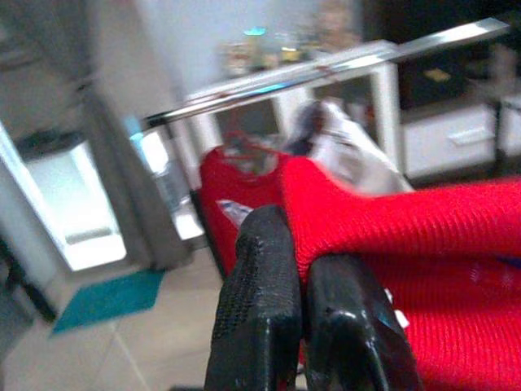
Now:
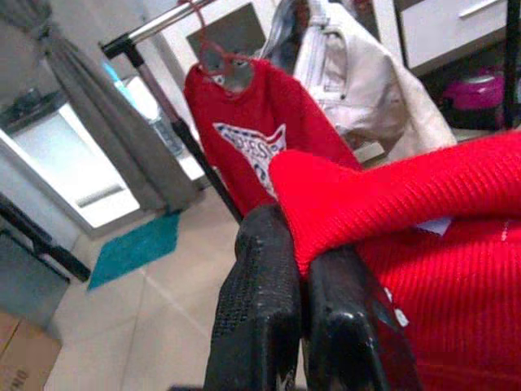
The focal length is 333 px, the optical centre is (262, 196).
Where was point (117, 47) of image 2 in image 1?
[160, 120]
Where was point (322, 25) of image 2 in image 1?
[337, 136]
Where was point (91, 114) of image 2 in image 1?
[106, 161]
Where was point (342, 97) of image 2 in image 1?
hidden
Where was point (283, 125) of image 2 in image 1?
hidden
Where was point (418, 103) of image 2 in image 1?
hidden
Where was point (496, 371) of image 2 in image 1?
out of view
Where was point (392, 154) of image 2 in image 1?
hidden
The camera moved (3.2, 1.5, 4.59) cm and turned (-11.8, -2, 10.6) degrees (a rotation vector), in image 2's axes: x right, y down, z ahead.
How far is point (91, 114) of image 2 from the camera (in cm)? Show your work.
In image 1: (106, 161)
Lens distortion: small
Without the rotation = (106, 161) rotated by (11.8, 2, -10.6) degrees = (105, 120)
Disparity in x = 105 - 91 = 14 px
Pixels from centre = 105 - 262 = -157 px
Depth = (focal length * move right - pixels from centre * move ahead) / disparity = (333 * 3.2 - (-157) * 4.59) / 14 = (1065.6 - (-720.63)) / 14 = 1786.23 / 14 = 127.6 cm
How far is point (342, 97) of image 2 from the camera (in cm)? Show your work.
In image 1: hidden, so can't triangulate
Depth by eye: about 55.6 cm
